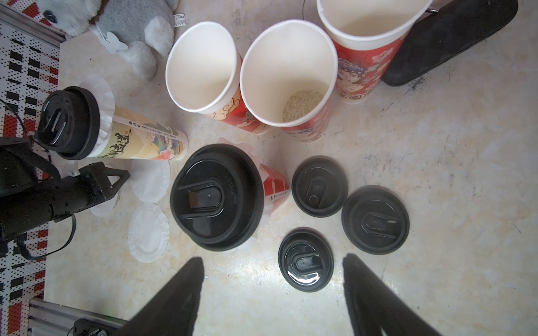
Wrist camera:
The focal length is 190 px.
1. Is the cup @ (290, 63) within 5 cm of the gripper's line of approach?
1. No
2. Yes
1. No
